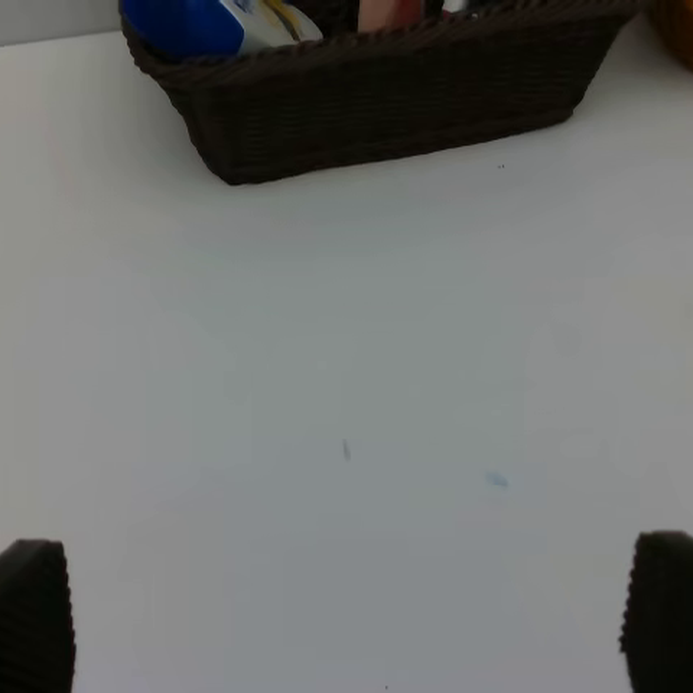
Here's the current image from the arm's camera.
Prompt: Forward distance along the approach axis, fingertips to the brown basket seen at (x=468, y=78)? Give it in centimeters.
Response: 41.4

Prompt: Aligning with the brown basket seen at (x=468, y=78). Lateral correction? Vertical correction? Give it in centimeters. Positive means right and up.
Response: 8.0, 2.3

